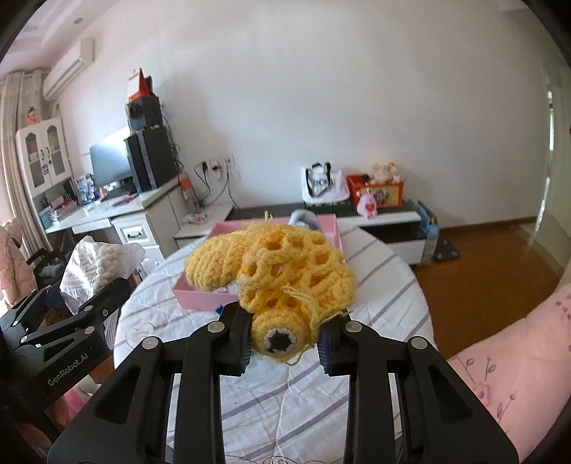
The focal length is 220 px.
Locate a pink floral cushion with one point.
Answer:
[506, 371]

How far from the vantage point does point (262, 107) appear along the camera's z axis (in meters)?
1.263

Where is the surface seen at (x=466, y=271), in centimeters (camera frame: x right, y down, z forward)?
(140.3, 31.1, 121.2)

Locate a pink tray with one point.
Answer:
[198, 294]

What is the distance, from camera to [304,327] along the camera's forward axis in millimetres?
85

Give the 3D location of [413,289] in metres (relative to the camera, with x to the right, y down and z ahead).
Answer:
(0.230, 0.103, 0.326)

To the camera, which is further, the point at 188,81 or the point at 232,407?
the point at 188,81

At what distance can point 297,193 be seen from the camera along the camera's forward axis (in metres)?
1.540

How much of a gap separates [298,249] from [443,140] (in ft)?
5.897

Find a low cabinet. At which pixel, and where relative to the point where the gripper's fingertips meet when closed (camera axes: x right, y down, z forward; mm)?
(385,217), offset (620, -115, 1092)

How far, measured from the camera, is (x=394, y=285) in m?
0.343

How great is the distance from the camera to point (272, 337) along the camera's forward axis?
8.2 centimetres

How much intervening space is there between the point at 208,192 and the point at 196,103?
0.671 meters

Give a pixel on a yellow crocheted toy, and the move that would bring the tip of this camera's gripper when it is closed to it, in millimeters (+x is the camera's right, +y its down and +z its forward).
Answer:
(281, 271), offset (-1, -19, -38)

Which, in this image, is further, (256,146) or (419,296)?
(256,146)

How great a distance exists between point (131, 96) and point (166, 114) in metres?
0.328

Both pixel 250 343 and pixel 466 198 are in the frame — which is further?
pixel 466 198

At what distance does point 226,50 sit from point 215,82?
0.815 ft

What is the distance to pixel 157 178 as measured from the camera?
1.229m

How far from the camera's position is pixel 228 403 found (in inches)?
8.07

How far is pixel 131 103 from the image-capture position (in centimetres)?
100.1

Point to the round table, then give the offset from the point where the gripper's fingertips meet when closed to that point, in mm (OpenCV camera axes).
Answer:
[374,296], offset (153, 74, 203)
